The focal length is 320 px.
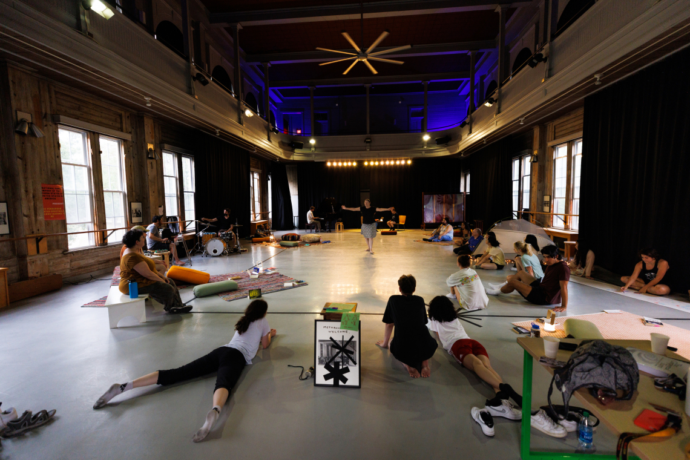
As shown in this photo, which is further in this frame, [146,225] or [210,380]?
[146,225]

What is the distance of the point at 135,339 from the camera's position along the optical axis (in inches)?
140

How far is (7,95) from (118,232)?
133 inches

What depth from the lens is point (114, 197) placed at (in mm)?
7602

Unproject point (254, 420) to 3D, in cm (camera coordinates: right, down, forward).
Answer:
(-61, 130, 215)

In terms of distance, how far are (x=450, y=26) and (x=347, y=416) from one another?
1249 cm

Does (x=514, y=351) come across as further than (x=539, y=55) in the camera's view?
No

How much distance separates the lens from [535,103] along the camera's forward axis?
294 inches

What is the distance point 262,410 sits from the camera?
2.26m

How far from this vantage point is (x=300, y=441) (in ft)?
6.43

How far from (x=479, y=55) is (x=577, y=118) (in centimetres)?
711

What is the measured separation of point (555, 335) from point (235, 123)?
10427 millimetres

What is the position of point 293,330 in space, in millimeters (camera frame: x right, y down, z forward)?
(-597, 1170, 3705)

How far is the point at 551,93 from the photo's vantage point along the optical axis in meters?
6.84

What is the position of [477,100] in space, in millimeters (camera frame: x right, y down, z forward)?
(6207, -6065, 14891)

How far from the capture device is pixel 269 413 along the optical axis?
2.23m

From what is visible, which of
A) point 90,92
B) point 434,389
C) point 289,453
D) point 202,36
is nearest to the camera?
point 289,453

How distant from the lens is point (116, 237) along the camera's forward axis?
767 centimetres

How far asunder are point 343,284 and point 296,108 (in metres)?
15.4

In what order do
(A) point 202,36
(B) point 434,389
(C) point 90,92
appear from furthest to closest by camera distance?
(A) point 202,36
(C) point 90,92
(B) point 434,389

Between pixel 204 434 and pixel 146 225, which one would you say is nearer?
pixel 204 434

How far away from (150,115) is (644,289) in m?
11.1

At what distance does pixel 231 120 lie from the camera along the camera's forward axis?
10320mm
